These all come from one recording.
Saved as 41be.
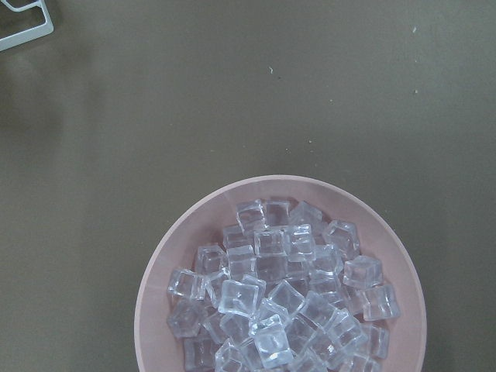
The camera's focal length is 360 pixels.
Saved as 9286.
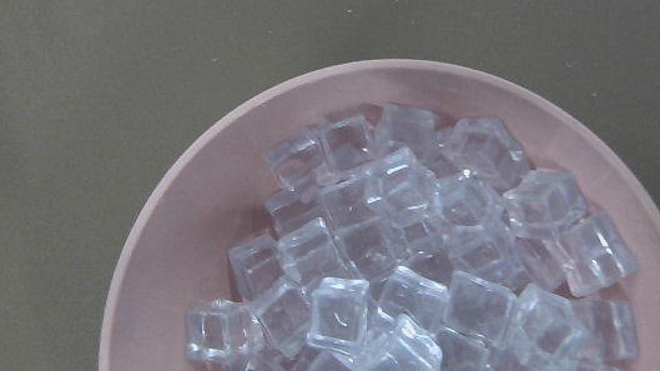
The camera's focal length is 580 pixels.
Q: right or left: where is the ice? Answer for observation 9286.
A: left
